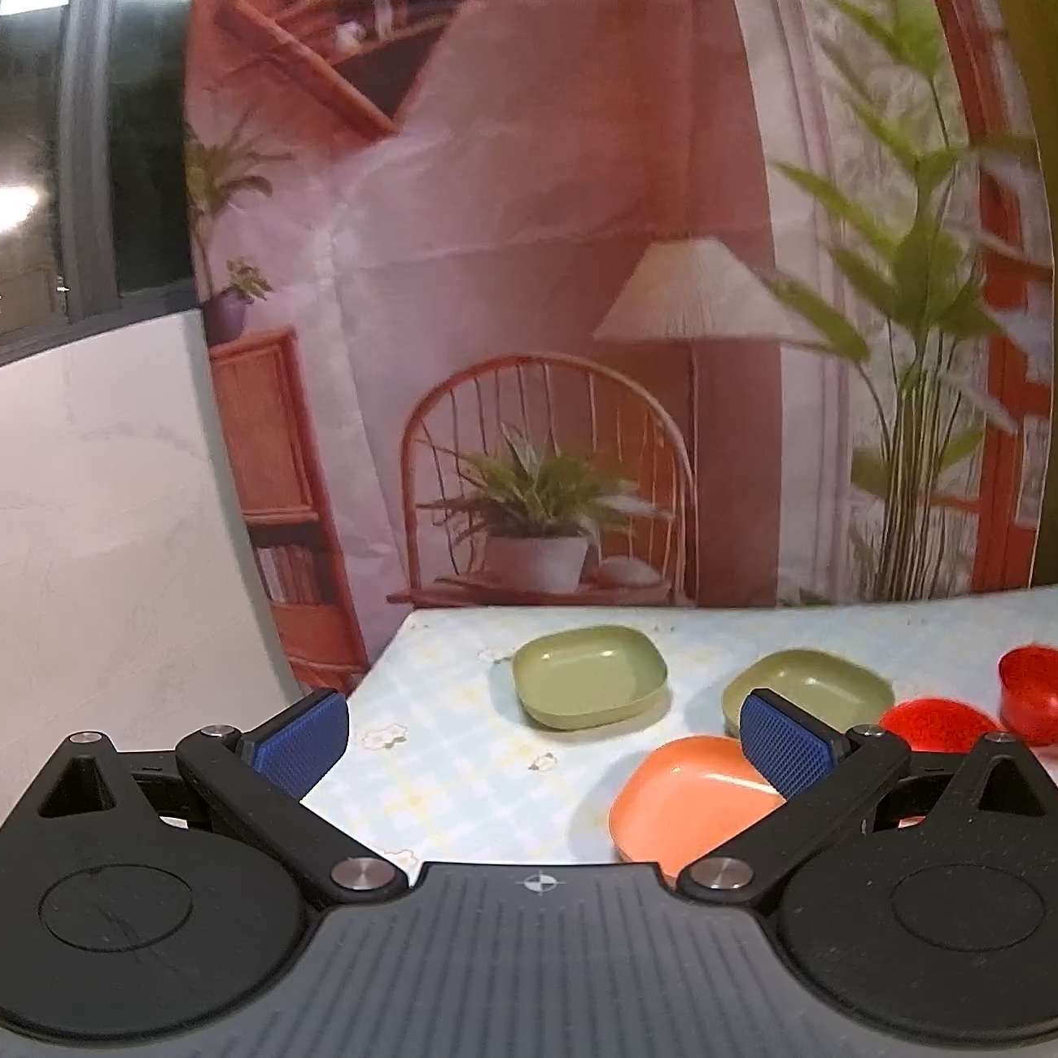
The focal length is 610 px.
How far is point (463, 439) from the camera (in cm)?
82.4
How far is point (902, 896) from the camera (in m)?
0.049
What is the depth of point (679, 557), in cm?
81.8
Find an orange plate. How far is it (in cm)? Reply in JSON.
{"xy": [696, 791], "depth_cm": 45.2}
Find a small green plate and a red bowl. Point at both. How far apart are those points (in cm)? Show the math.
Small green plate: at (605, 674), depth ≈ 62.5 cm
Red bowl: at (1052, 688), depth ≈ 41.9 cm
Difference in the image plane ≈ 42.7 cm
Depth difference = 62.5 - 41.9 = 20.6 cm
Straight-line distance = sqrt(difference in the image plane^2 + depth difference^2) = sqrt(42.7^2 + 20.6^2) = 47.4 cm
